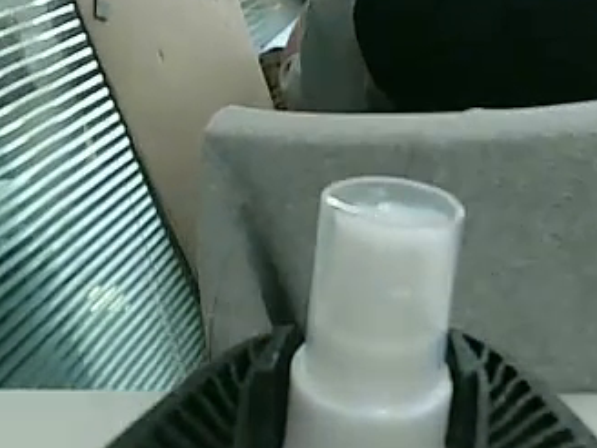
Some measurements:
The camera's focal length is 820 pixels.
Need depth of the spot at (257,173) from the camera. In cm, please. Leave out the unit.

62.5

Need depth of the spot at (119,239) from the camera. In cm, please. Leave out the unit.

143.9

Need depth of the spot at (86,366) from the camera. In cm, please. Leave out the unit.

132.7

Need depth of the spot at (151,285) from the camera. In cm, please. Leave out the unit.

150.1

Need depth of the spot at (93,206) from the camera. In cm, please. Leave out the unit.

139.4

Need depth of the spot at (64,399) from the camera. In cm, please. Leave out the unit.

73.0

